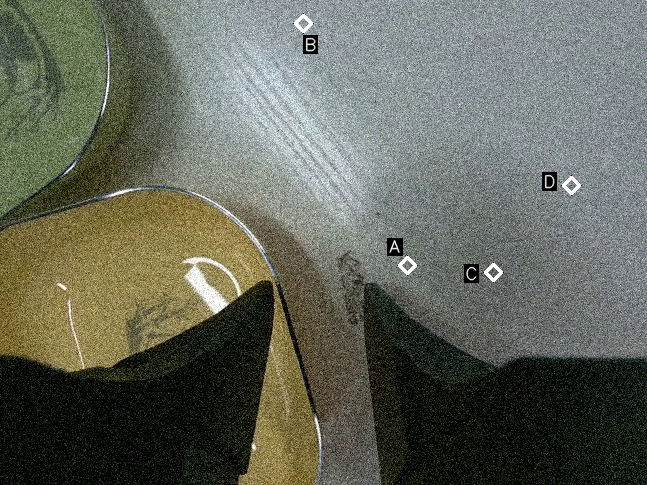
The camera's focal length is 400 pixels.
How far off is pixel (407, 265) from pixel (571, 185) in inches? 2.7
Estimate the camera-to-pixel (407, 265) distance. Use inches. 6.4
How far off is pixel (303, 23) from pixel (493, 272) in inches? 4.9
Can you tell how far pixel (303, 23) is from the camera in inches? 6.3
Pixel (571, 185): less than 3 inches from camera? no
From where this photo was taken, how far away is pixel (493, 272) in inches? 6.2
